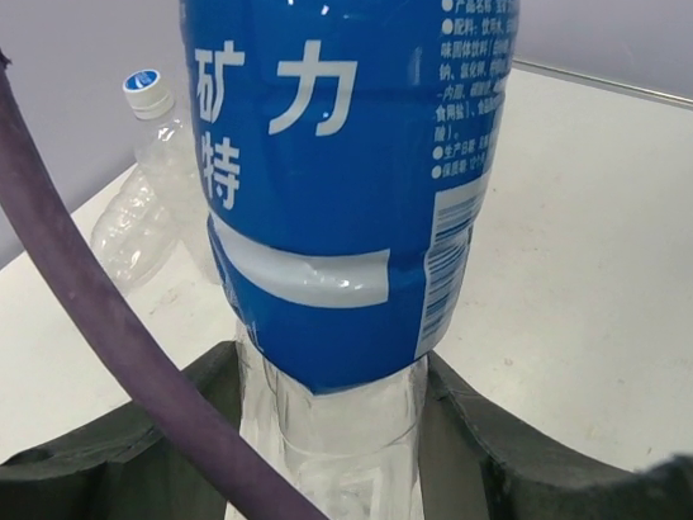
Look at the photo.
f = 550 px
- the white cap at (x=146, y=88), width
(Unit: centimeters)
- 3.2 cm
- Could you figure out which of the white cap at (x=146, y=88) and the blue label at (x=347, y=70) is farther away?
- the white cap
